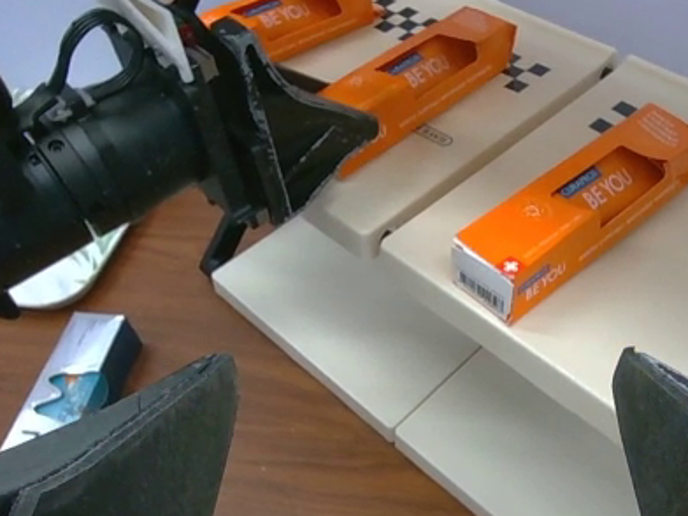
After going 0.5 metres forward, am I still short of the orange toothpaste box @ x=448, y=60? Yes or no?

no

Tell me if the orange toothpaste box @ x=448, y=60 is further right than the fingers. Yes or no?

yes

